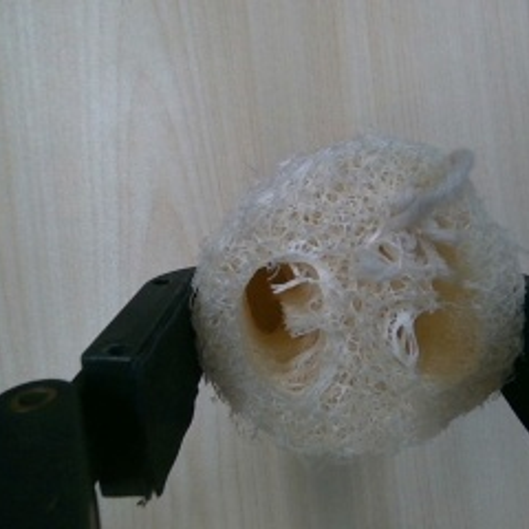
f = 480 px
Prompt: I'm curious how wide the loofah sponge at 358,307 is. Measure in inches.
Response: Approximately 2.3 in.

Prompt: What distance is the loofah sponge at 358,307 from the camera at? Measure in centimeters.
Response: Approximately 8.0 cm.

